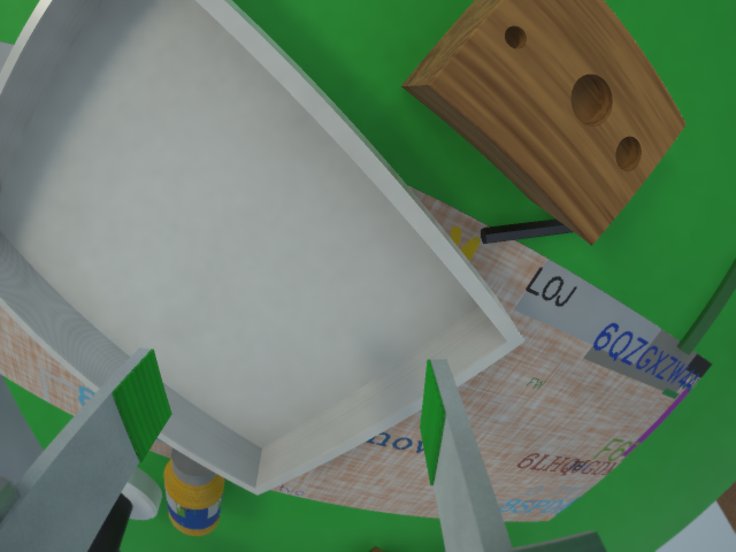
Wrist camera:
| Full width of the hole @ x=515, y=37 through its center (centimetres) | 0.7 |
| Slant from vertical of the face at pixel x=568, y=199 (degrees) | 90 |
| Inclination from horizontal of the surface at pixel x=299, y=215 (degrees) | 0 |
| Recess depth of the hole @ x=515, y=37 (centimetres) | 0.5 |
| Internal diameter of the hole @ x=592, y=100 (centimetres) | 1.6 |
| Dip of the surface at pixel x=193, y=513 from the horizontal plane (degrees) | 12 |
